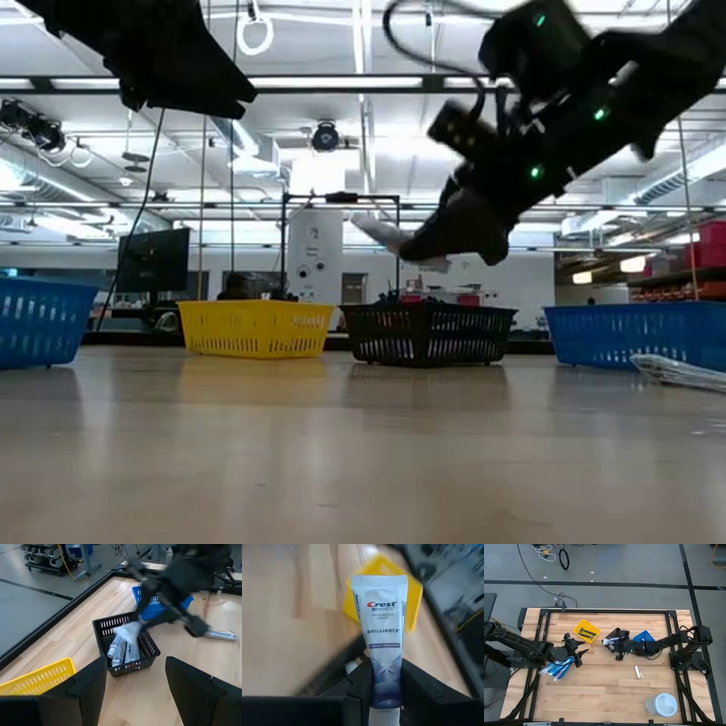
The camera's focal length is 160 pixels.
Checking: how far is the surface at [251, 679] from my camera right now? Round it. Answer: 0.16 metres or so.
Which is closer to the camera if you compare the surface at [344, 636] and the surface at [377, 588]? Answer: It's the surface at [377, 588].
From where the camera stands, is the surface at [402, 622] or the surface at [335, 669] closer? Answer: The surface at [402, 622] is nearer the lens.
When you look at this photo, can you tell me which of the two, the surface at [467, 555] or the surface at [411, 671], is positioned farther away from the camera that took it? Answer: The surface at [467, 555], by depth.
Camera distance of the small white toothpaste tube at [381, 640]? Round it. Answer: Looks like 0.09 metres.
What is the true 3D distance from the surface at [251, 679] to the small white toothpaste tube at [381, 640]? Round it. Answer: Approximately 0.14 metres.
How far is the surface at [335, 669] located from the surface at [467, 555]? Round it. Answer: 4.26 metres
